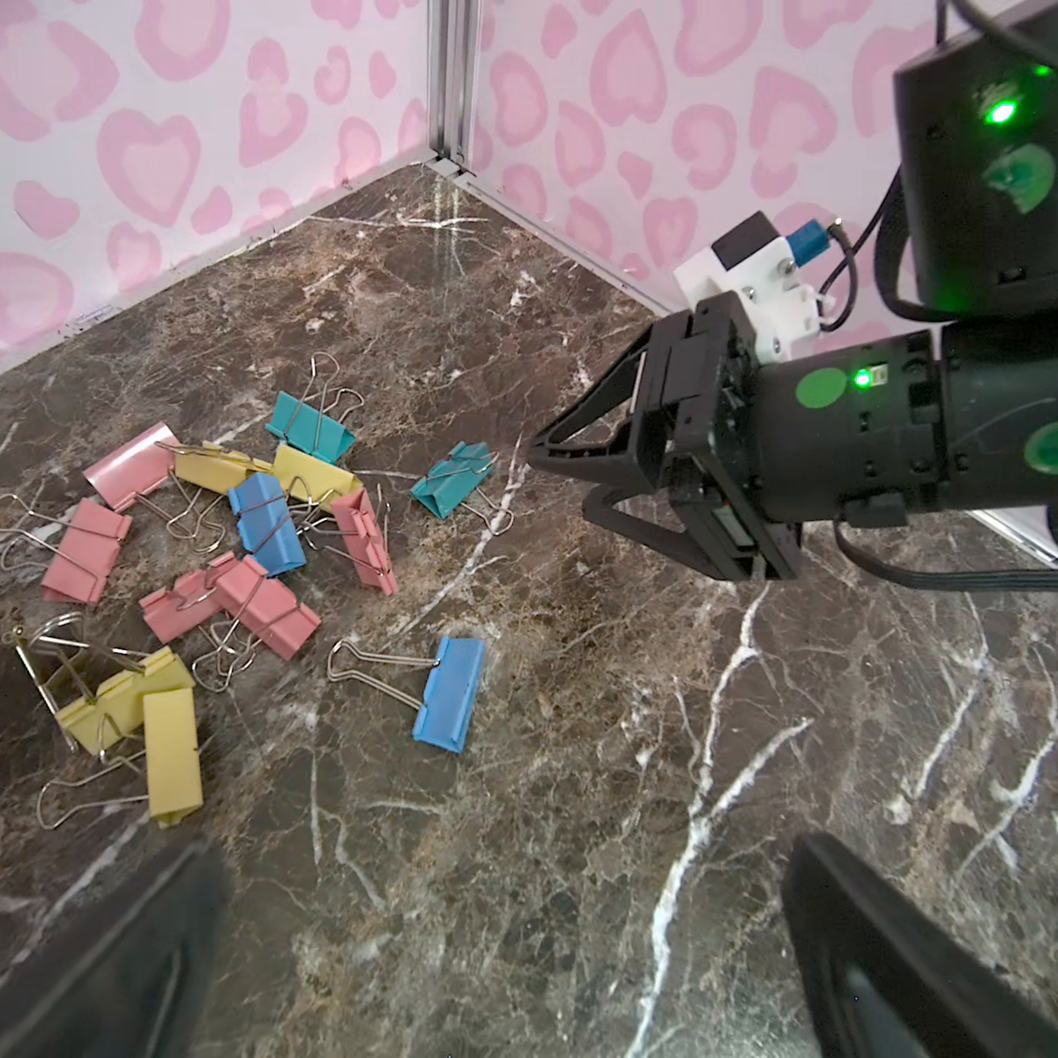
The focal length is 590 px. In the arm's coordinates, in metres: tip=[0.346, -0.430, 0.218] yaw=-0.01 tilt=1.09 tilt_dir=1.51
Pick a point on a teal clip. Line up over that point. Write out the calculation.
Teal clip: at (462, 472)
Spot straight below the gripper: (458, 935)
Gap right in the picture ≈ -0.009 m
Gap up in the picture ≈ 0.225 m
Picture right, in the arm's axes = (cos(yaw), sin(yaw)) = (cos(-0.01), sin(-0.01)) = (1.000, -0.010)
Picture up, in the arm's axes = (-sin(yaw), cos(yaw)) = (0.010, 1.000)
Move = gap right × picture right + gap up × picture up = -0.009 × (1.000, -0.010) + 0.225 × (0.010, 1.000) = (-0.007, 0.225) m
Goal = tip + move = (0.346, -0.430) + (-0.007, 0.225) = (0.339, -0.205) m
Distance to move = √((-0.007)² + 0.225²) = 0.225 m
Lined up before moving (within 0.02 m)? 0.225 ≥ 0.02, so no
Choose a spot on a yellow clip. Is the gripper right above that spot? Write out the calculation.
Yellow clip: at (174, 747)
Spot straight below the gripper: (458, 935)
Gap right in the picture ≈ -0.129 m
Gap up in the picture ≈ 0.064 m
Picture right, in the arm's axes = (cos(yaw), sin(yaw)) = (cos(-0.01), sin(-0.01)) = (1.000, -0.010)
Picture up, in the arm's axes = (-sin(yaw), cos(yaw)) = (0.010, 1.000)
Move = gap right × picture right + gap up × picture up = -0.129 × (1.000, -0.010) + 0.064 × (0.010, 1.000) = (-0.128, 0.065) m
Goal = tip + move = (0.346, -0.430) + (-0.128, 0.065) = (0.218, -0.365) m
Distance to move = √((-0.128)² + 0.065²) = 0.144 m
Lined up (within 0.02 m)? 0.144 ≥ 0.02, so no
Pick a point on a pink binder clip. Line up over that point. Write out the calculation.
Pink binder clip: at (262, 604)
Spot straight below the gripper: (458, 935)
Gap right in the picture ≈ -0.104 m
Gap up in the picture ≈ 0.127 m
Picture right, in the arm's axes = (cos(yaw), sin(yaw)) = (cos(-0.01), sin(-0.01)) = (1.000, -0.010)
Picture up, in the arm's axes = (-sin(yaw), cos(yaw)) = (0.010, 1.000)
Move = gap right × picture right + gap up × picture up = -0.104 × (1.000, -0.010) + 0.127 × (0.010, 1.000) = (-0.103, 0.128) m
Goal = tip + move = (0.346, -0.430) + (-0.103, 0.128) = (0.243, -0.302) m
Distance to move = √((-0.103)² + 0.128²) = 0.164 m
Lined up before moving (within 0.02 m)? 0.164 ≥ 0.02, so no
